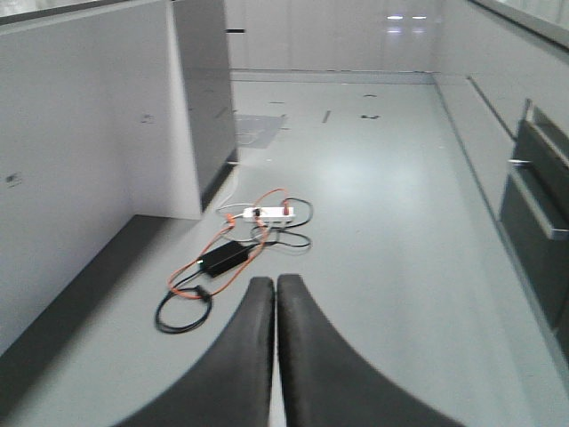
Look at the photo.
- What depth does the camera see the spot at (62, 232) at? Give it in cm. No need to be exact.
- Close to 149cm.
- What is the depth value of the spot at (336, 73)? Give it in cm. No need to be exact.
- Its depth is about 392cm.
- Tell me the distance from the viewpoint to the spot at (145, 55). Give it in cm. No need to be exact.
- Approximately 161cm.
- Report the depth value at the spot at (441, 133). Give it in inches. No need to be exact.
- The camera is 102in from the spot at (441, 133).
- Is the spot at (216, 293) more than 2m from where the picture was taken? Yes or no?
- no
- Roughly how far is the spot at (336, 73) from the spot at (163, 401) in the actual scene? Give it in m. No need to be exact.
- Roughly 4.05m in a straight line.
